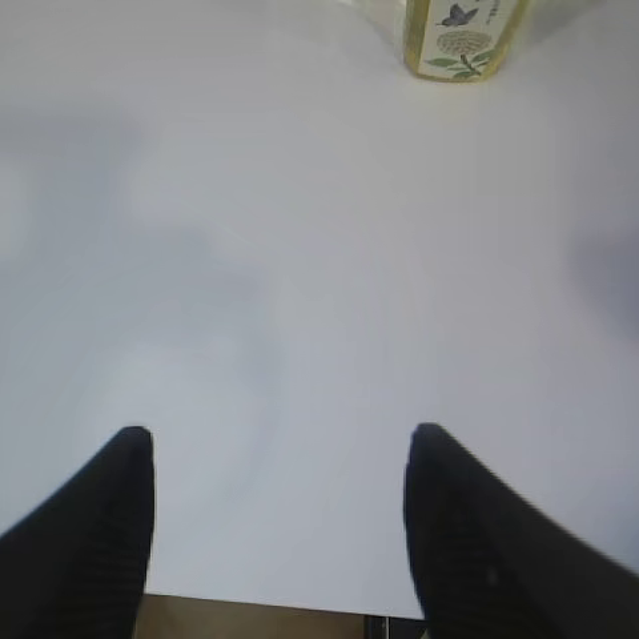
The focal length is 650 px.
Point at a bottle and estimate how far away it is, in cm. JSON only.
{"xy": [457, 40], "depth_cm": 35.5}
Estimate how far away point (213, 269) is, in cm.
40.8
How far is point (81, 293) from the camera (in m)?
0.416
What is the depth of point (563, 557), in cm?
7.7
